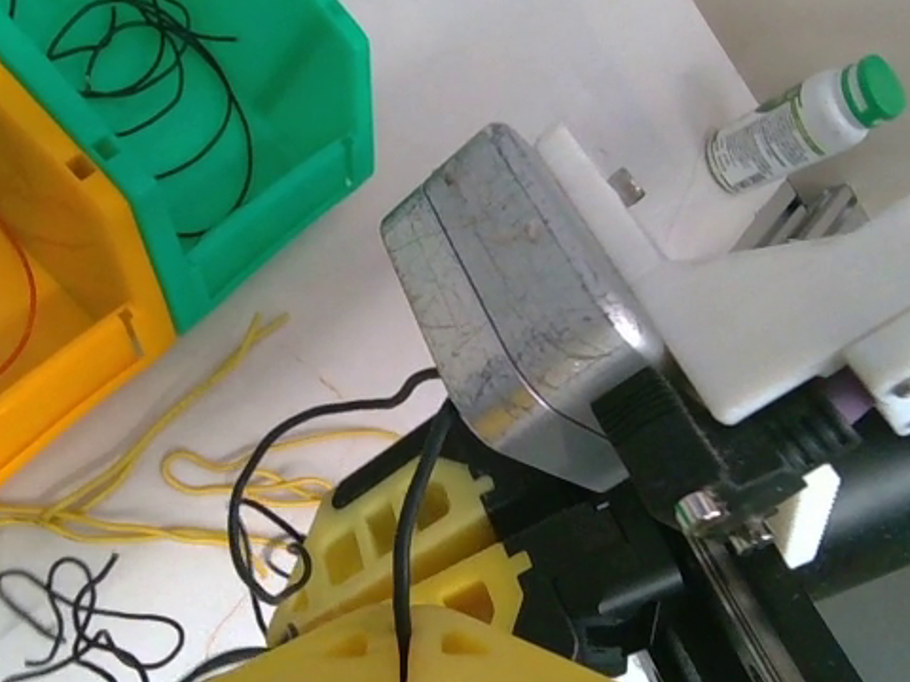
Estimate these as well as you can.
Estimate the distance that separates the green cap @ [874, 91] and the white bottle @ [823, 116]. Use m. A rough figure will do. They're about 0.03m apart.
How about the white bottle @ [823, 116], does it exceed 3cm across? yes
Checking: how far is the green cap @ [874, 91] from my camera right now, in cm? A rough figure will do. Roughly 43cm from the viewpoint.
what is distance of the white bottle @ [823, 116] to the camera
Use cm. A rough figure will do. That's 45cm.
